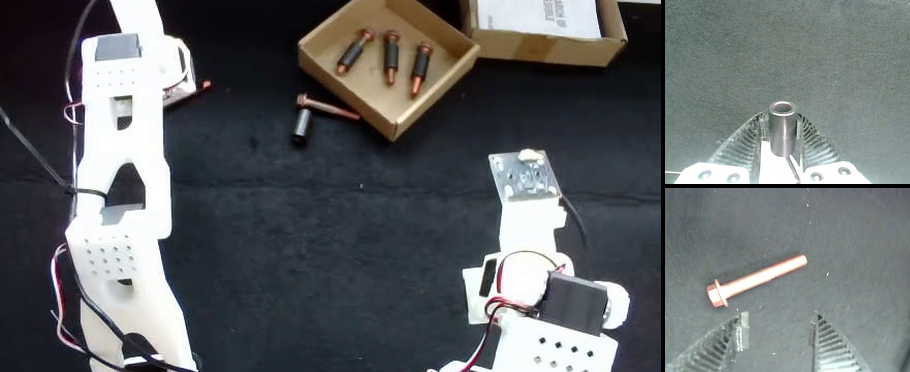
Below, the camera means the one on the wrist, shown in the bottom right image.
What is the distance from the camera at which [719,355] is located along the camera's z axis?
9.0 cm

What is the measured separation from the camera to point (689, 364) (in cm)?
8.2

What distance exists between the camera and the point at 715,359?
0.286ft

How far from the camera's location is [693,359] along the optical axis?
0.275 feet

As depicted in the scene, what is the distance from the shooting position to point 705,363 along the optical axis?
8.4 centimetres
